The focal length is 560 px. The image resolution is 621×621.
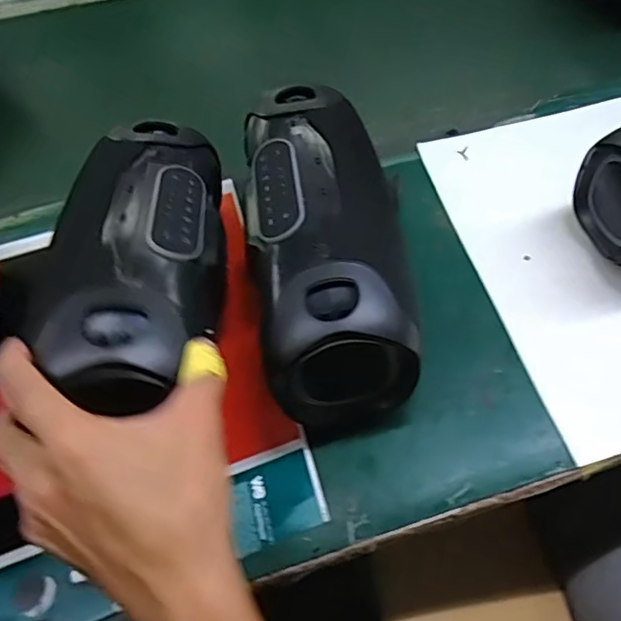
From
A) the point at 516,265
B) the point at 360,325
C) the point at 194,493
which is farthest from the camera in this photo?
the point at 516,265

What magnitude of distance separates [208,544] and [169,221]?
0.720 feet

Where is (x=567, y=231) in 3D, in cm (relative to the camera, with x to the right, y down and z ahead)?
(24.7, -7.5, 49.8)

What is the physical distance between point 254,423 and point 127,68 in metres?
0.63

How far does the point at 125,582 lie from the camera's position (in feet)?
0.96

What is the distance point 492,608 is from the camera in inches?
20.85

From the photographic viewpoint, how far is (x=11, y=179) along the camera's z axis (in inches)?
34.41

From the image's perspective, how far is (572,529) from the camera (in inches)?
21.38

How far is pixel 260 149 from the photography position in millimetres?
460

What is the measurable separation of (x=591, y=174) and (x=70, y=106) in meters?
0.70

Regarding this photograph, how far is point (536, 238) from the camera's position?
509mm

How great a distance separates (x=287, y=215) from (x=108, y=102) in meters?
0.56

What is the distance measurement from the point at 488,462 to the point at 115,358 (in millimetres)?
264

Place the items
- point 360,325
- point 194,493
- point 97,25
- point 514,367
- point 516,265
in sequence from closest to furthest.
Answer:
point 194,493 < point 360,325 < point 514,367 < point 516,265 < point 97,25

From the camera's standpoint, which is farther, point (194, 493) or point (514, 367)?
point (514, 367)

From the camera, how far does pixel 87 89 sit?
2.697 ft

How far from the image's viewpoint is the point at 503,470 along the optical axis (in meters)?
0.41

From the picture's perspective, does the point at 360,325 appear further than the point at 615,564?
No

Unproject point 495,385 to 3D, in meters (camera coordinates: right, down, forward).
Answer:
(0.153, 0.059, 0.448)

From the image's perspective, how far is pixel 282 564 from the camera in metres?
0.41

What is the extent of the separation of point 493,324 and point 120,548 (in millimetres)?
324

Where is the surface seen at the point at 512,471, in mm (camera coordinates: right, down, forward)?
(150, 115, 406)

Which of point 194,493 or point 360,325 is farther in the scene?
point 360,325
